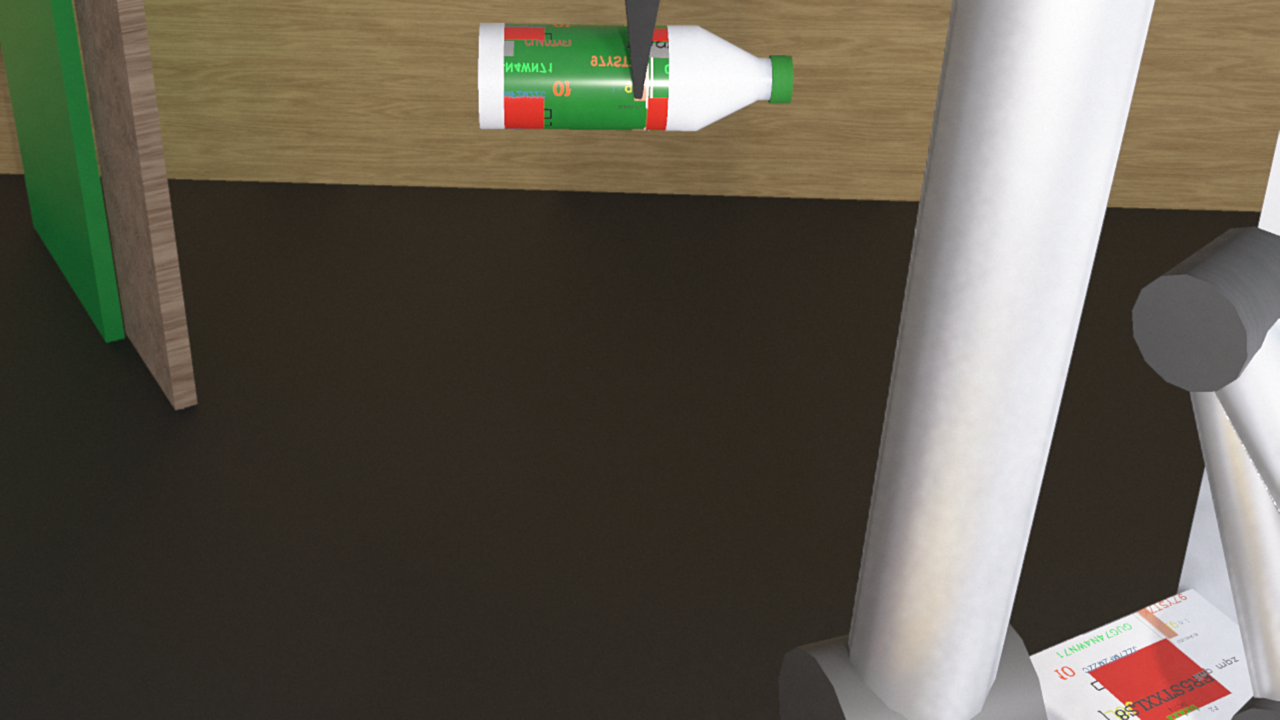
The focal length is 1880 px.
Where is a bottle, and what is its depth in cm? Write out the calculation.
Position in the image: (601, 78)
Edge pixels: (479, 75), (792, 79)
Size in the image = √((792 − 479)² + (79 − 75)²) = 313 px
Actual size ≈ 19.3 cm
Distance = focal length × actual size / size in the image = 1880 × 19.3 / 313 = 115.9 cm
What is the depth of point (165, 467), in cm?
300.9
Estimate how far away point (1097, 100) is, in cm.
69.5
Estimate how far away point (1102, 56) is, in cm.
68.2
